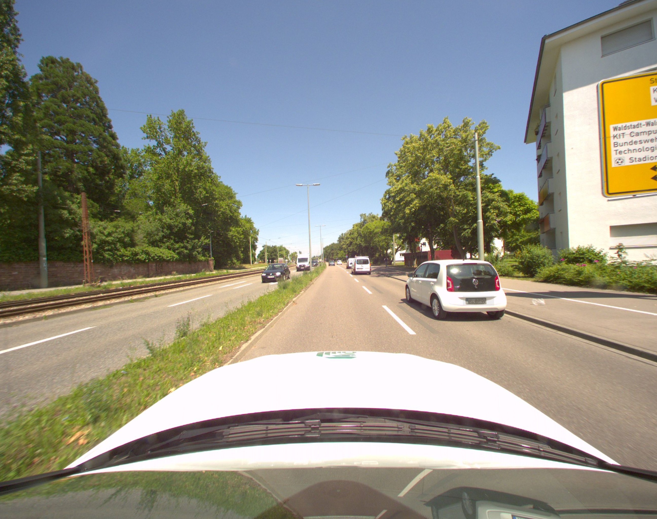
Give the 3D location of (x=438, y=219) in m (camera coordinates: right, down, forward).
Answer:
(10.77, -3.92, 25.16)

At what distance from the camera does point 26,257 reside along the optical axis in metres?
18.2

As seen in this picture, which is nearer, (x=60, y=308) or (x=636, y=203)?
(x=60, y=308)

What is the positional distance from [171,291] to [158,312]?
7.78 m

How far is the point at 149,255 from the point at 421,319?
33.4 m

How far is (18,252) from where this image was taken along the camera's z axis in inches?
703

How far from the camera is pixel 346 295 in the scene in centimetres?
1057

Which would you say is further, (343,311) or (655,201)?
(655,201)

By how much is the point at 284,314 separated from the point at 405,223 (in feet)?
65.1

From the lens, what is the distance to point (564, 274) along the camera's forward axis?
10.3 m

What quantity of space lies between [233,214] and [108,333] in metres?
47.1

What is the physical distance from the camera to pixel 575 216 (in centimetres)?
1460

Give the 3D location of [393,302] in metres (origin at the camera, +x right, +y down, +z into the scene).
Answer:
(2.10, 1.54, 8.54)

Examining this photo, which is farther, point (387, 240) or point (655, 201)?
point (387, 240)

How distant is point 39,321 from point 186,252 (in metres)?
29.3

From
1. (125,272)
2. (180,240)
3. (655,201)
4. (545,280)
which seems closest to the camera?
(545,280)

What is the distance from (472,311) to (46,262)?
28650 mm

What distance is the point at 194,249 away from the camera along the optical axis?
132 ft

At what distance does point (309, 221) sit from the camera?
23.5m

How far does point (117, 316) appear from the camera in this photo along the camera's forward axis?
27.1ft

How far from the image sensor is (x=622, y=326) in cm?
478

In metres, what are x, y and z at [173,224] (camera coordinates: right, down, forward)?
(-22.19, -4.55, 34.16)

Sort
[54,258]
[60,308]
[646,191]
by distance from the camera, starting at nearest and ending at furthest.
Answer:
1. [646,191]
2. [60,308]
3. [54,258]
